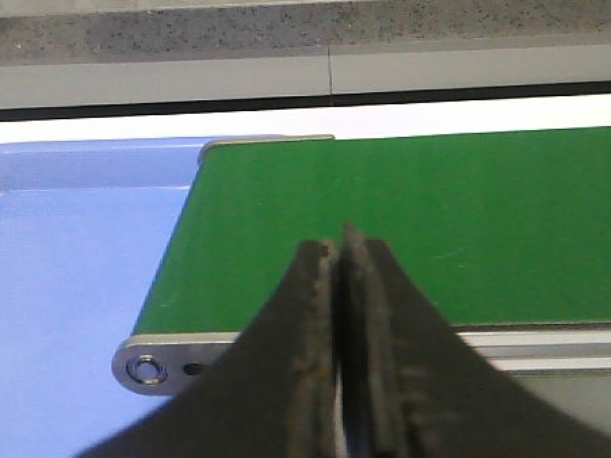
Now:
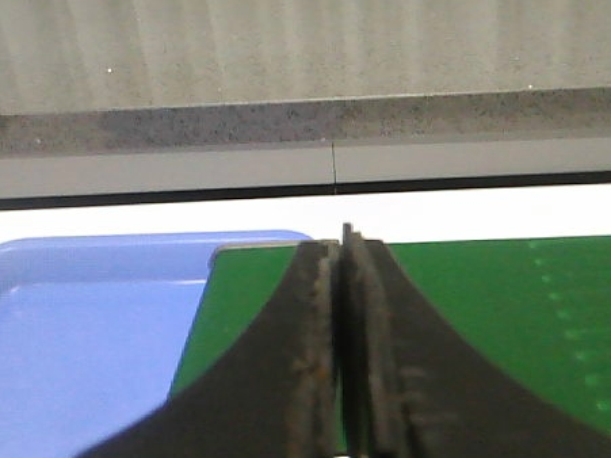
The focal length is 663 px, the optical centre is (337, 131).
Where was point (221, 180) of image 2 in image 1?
[212, 90]
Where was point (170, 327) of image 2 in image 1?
[158, 228]
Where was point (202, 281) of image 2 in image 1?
[187, 185]
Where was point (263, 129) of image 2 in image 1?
[255, 34]
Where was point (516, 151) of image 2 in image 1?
[520, 58]
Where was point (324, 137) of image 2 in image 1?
[319, 43]
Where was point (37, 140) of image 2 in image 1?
[17, 45]
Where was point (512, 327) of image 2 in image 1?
[517, 213]
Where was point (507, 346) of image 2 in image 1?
[511, 230]
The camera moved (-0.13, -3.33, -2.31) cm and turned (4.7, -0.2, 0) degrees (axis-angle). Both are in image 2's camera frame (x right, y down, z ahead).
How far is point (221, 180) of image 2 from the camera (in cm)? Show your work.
Same point in image 1: (212, 90)
Lens distortion: small
Corrected for the turn = (212, 90) rotated by (-4.7, 0.2, 0) degrees = (215, 144)
Disparity in y = 144 − 180 = -36 px
Pixels from centre = 144 − 131 = 13 px
Depth = (focal length × move down − pixels from centre × move ahead) / disparity = (663 × (-3.33) − 13 × (-2.31)) / (-36) = (-2207.79 − (-30.03)) / (-36) = -2177.76 / (-36) = 60.5 cm
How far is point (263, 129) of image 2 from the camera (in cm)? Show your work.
Same point in image 1: (255, 34)
Lens distortion: small
Corrected for the turn = (255, 34) rotated by (-4.7, 0.2, 0) degrees = (258, 89)
Disparity in y = 89 − 129 = -40 px
Pixels from centre = 89 − 131 = -42 px
Depth = (focal length × move down − pixels from centre × move ahead) / disparity = (663 × (-3.33) − (-42) × (-2.31)) / (-40) = (-2207.79 − 97.02) / (-40) = -2304.81 / (-40) = 57.6 cm
